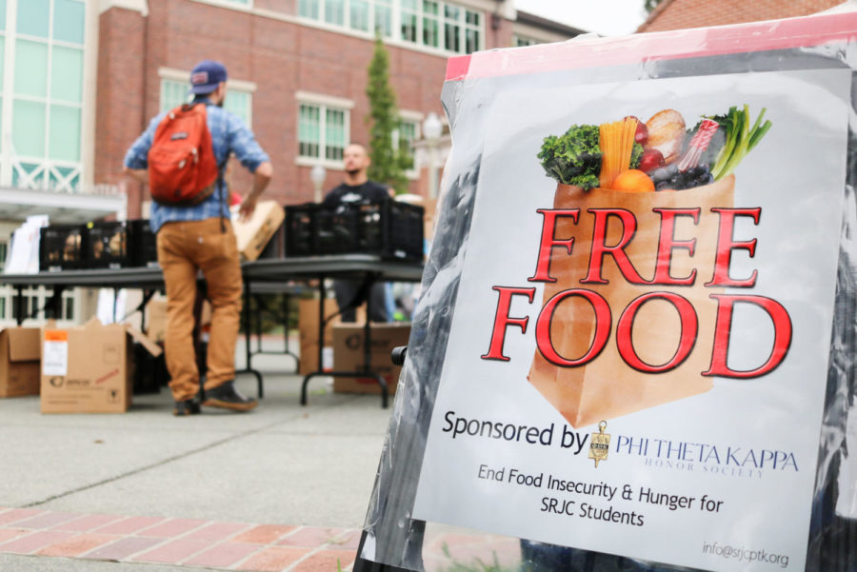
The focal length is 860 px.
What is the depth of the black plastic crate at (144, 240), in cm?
698.8
